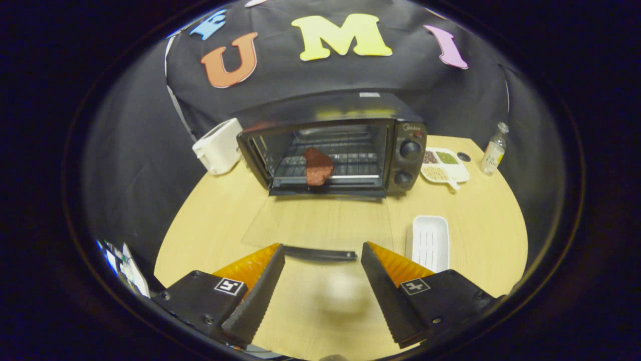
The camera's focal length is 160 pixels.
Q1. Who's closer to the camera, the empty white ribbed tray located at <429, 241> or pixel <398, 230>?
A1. The empty white ribbed tray located at <429, 241> is closer to the camera.

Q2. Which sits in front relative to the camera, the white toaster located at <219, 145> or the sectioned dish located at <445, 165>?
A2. Pretty sure it's the sectioned dish.

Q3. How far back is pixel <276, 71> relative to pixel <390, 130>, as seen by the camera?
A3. Pixel <276, 71> is farther by 239 millimeters.

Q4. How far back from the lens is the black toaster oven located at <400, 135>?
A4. Maybe 221 millimeters.

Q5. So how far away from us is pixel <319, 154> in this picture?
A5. It's roughly 379 millimeters from the lens.

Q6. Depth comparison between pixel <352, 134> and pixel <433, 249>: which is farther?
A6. pixel <352, 134>

